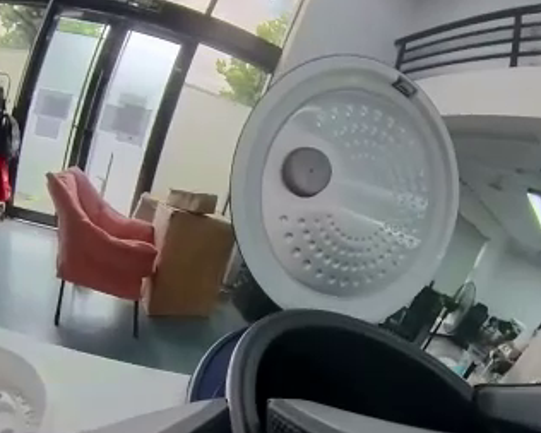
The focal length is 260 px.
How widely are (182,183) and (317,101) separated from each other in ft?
9.15

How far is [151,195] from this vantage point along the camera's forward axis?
243.5 cm

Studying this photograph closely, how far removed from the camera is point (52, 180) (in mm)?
1069

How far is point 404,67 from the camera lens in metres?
2.97

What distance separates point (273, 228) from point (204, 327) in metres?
1.77

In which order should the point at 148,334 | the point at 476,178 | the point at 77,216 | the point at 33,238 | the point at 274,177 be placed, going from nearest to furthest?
the point at 274,177, the point at 77,216, the point at 148,334, the point at 33,238, the point at 476,178

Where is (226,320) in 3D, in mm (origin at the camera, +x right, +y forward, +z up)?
(-356, 1968, -848)

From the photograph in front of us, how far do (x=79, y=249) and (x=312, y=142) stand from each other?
4.522 ft

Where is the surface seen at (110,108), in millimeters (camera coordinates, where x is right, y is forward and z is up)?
(-1626, 2428, 1202)

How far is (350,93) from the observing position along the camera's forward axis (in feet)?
0.79

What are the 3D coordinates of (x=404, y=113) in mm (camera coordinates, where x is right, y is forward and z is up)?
(139, 259, 111)

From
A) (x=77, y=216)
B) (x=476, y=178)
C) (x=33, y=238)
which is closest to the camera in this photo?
(x=77, y=216)

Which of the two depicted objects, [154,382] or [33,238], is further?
[33,238]

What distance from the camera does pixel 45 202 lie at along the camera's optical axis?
230.1cm

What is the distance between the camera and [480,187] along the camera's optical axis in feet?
12.03

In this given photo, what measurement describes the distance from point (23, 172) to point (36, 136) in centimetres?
41.8

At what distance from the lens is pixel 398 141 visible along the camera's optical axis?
0.867ft

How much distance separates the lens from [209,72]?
8.921ft

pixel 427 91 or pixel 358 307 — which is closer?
pixel 358 307

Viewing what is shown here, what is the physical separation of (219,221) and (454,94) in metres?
2.32

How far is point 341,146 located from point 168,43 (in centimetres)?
311.4

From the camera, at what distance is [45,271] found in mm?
1576

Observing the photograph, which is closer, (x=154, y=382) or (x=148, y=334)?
(x=154, y=382)
